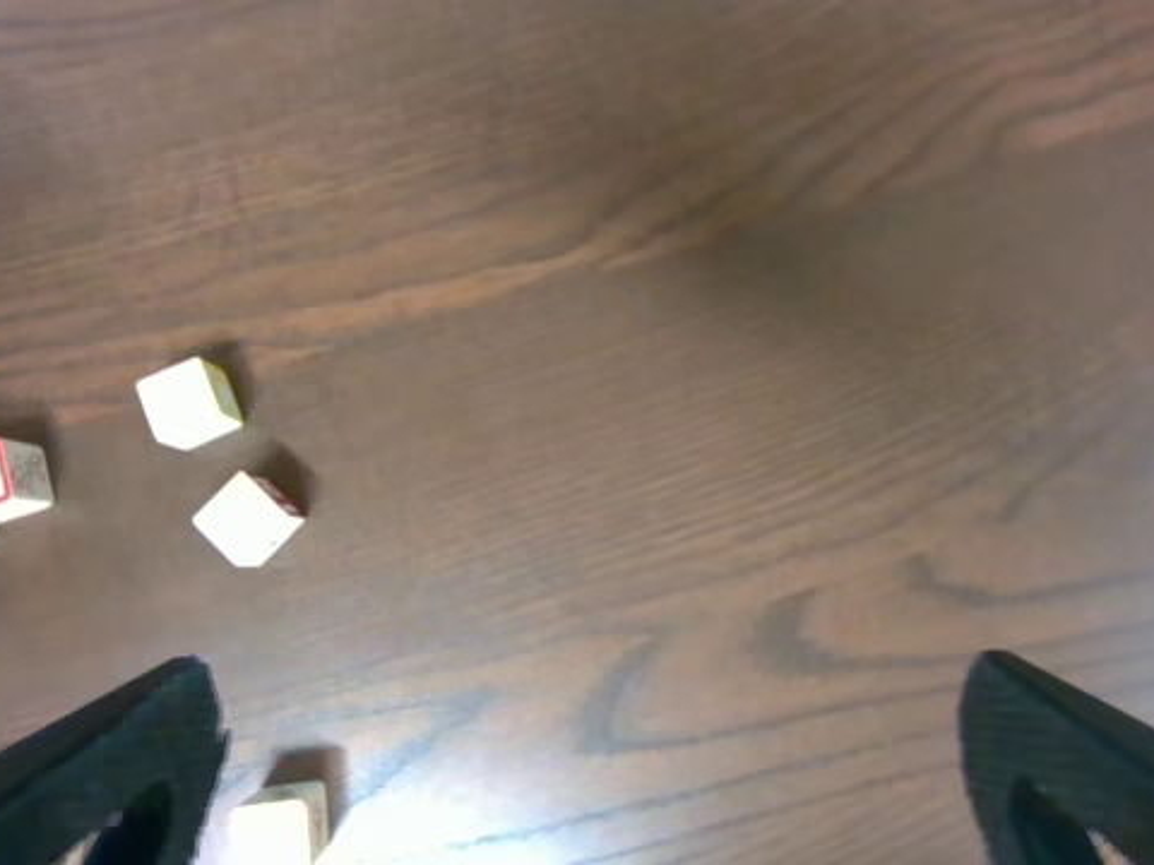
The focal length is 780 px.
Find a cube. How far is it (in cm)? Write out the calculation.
Location: (191, 409)
Edge pixels: (173, 365), (205, 443)
Size in the image = sqrt((205 - 173)**2 + (443 - 365)**2) = 84 px
Real size ~ 3.8 cm
Depth = focal length * real size / size in the image = 780 * 3.8 / 84 = 35.3 cm
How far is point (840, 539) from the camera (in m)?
0.376
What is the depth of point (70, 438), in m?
0.376
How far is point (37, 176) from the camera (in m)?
0.398
